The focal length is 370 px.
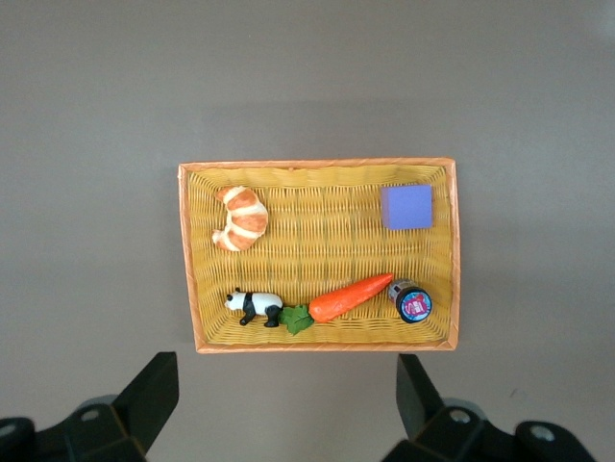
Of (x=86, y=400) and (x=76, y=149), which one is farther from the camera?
(x=86, y=400)

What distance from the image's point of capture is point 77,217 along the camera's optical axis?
60.7cm

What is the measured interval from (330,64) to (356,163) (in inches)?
6.54

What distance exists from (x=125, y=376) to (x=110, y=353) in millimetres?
47

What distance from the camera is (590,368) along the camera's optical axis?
24.55 inches

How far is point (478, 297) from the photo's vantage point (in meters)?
0.614

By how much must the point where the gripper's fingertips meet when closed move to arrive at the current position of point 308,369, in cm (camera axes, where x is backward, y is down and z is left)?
(-46.6, 16.5, -0.8)

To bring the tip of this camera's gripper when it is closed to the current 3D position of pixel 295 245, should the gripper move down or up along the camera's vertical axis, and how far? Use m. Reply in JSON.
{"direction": "up", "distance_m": 0.045}

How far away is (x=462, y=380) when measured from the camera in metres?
0.630

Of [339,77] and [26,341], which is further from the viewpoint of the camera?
[26,341]

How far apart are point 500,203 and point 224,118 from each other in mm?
460

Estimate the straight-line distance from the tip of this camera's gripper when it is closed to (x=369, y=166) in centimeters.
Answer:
42.7

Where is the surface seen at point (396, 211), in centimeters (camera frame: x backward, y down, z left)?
(-53.6, -3.4, -12.3)

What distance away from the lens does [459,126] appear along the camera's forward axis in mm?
581

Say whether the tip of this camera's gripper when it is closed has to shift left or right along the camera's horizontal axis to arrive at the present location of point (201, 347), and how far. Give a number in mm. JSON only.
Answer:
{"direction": "left", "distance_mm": 156}

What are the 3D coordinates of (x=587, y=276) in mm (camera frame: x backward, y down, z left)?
(-607, 68, -456)

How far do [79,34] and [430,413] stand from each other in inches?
27.85

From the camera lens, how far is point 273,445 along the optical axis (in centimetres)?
64.5

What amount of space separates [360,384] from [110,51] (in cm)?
67.3

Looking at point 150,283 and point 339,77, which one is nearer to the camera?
point 339,77

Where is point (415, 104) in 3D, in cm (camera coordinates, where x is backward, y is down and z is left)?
(-57.8, -20.3, -16.4)

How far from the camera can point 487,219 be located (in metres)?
0.599

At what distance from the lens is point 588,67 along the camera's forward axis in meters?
0.567

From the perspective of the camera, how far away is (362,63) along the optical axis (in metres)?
0.571

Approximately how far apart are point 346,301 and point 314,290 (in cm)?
5.9
